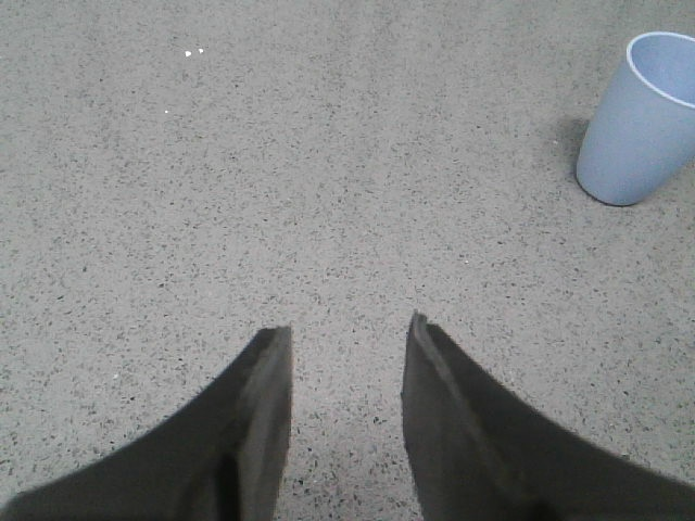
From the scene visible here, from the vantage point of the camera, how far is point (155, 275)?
335 mm

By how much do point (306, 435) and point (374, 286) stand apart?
0.336 ft

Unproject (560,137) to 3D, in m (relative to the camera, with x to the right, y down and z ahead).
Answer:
(0.177, -0.083, 0.447)

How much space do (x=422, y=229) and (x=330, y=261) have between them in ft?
0.23

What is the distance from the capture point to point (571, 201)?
40.5 cm

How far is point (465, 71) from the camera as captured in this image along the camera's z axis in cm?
49.1

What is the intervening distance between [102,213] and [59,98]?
0.13 meters

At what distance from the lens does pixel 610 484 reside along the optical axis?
0.202 ft

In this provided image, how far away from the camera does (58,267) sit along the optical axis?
0.33 m

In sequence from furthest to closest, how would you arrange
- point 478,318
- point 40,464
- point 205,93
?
point 205,93 → point 478,318 → point 40,464

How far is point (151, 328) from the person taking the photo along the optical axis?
314 mm

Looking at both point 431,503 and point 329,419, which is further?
point 329,419

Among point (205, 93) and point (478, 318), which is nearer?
point (478, 318)

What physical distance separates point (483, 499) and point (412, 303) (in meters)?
0.27

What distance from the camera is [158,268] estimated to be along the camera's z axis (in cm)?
33.8

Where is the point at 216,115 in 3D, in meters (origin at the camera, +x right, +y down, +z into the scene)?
(-0.105, -0.096, 0.426)

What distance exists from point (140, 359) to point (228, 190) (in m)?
0.13

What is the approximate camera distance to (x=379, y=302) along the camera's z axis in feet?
1.11

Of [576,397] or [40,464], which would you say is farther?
[576,397]

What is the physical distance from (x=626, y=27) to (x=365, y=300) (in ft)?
1.45

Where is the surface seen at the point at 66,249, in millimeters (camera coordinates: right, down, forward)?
(-179, 8, 340)

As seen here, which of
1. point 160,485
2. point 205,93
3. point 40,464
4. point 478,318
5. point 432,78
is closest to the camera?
point 160,485

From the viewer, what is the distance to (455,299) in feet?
1.13
